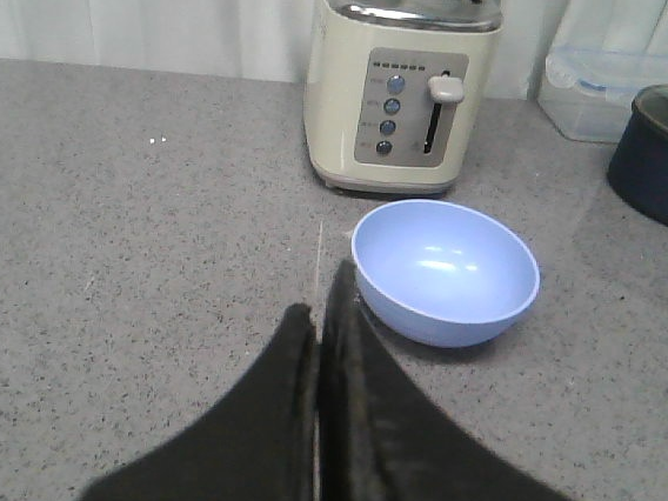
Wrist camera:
### Pixel [485, 347] and pixel [239, 164]: which one is nearer to the camera?
pixel [485, 347]

### Can you tell how far pixel [508, 213] is from the camera? Round it.
approx. 57cm

### What depth would a depth sensor at the camera report for pixel [288, 280]? Round it.
approx. 46cm

### Which is more close to camera, pixel [46, 306] or pixel [285, 157]?
pixel [46, 306]

